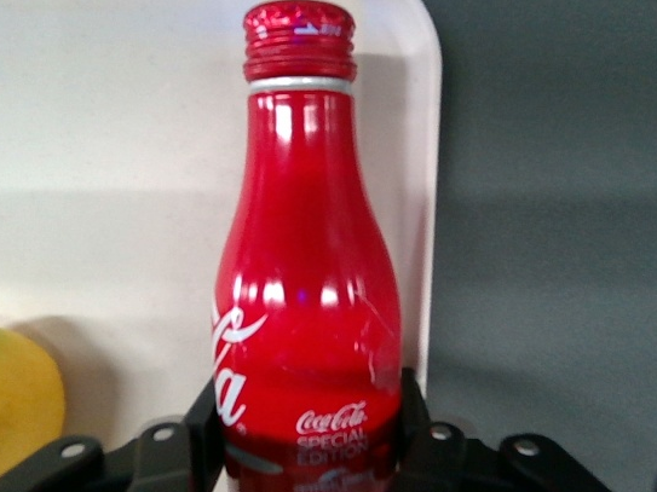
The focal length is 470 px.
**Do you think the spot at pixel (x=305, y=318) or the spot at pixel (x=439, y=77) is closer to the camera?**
The spot at pixel (x=305, y=318)

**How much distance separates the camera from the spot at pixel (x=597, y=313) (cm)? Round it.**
16 centimetres

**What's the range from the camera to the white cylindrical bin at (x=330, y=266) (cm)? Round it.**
Can't see any white cylindrical bin

